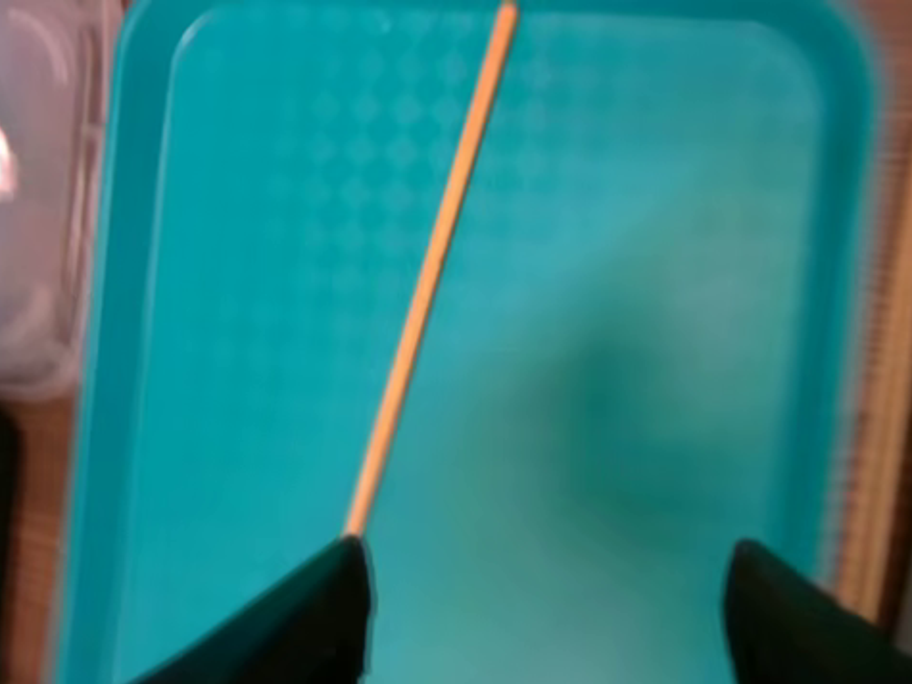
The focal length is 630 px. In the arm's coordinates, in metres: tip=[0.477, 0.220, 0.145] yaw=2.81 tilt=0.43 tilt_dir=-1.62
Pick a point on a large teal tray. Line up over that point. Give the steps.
Large teal tray: pixel (621, 440)
Spot straight below the gripper: (594, 427)
Offset right in the picture ≈ 0.010 m
Offset up in the picture ≈ -0.005 m
Picture right, in the arm's axes = (cos(yaw), sin(yaw)) = (cos(2.81), sin(2.81)) = (-0.946, 0.326)
Picture up, in the arm's axes = (-sin(yaw), cos(yaw)) = (-0.326, -0.946)
Move = offset right × picture right + offset up × picture up = 0.010 × (-0.946, 0.326) + (-0.005) × (-0.326, -0.946) = (-0.008, 0.008) m
Target = tip + move = (0.477, 0.220) + (-0.008, 0.008) = (0.469, 0.228) m
Length of the move = √((-0.008)² + 0.008²) = 0.011 m
Lined up already (within 0.02 m)? 0.011 < 0.02, so yes
